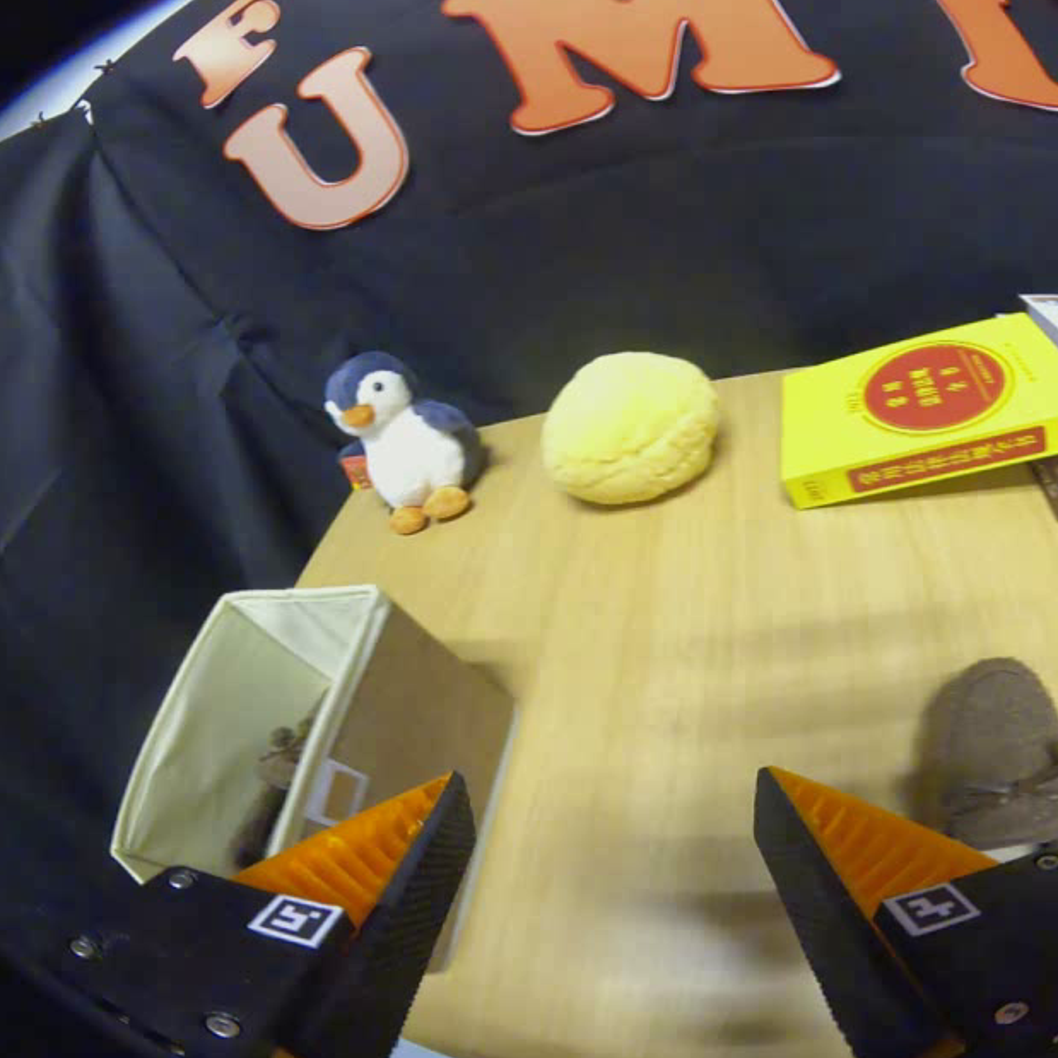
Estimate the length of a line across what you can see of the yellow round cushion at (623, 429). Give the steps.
Actual size ~ 15.7 cm
Edges: (540, 429), (718, 429)
Size in the image = 718 - 540 = 178 px
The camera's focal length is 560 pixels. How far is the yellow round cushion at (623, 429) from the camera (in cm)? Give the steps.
Distance = focal length * actual size / size in the image = 560 * 15.7 / 178 = 49.4 cm
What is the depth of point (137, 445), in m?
0.69
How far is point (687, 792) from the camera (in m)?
0.32
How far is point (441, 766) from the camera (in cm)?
30.8
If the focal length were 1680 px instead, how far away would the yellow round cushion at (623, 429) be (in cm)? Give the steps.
Distance = focal length * actual size / size in the image = 1680 * 15.7 / 178 = 148.2 cm
